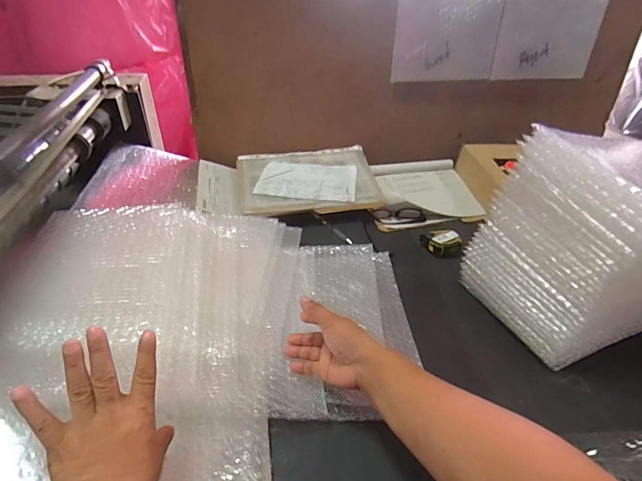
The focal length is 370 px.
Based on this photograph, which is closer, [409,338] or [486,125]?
[409,338]

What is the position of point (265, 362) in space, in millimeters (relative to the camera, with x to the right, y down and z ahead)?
(-73, 157, 467)

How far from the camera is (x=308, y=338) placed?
487mm

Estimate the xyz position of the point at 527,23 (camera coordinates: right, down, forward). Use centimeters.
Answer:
(46.4, -49.1, 85.5)

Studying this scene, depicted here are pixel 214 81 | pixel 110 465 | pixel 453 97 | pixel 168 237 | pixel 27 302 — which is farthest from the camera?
pixel 453 97

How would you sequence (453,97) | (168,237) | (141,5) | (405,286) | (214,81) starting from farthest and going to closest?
(141,5), (453,97), (214,81), (405,286), (168,237)

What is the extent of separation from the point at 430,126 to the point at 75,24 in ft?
3.299

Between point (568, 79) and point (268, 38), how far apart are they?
751mm

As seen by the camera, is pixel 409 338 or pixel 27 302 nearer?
pixel 27 302

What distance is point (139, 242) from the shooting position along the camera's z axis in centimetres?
49.0

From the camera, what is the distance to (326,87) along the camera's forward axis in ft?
2.989

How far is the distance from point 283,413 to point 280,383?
0.120 ft

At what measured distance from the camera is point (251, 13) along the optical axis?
0.772m

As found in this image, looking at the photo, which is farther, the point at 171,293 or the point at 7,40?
the point at 7,40

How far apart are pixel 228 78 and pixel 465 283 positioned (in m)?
0.671

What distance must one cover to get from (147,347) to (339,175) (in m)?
0.605

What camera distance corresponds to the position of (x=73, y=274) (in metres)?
0.436

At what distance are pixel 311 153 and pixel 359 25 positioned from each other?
0.300m

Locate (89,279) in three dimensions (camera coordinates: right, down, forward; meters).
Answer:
(-0.286, 0.048, 0.434)

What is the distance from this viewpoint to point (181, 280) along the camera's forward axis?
0.463 metres

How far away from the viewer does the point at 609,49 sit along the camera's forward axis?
0.937m

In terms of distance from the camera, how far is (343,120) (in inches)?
37.94

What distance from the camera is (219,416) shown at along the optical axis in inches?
16.35
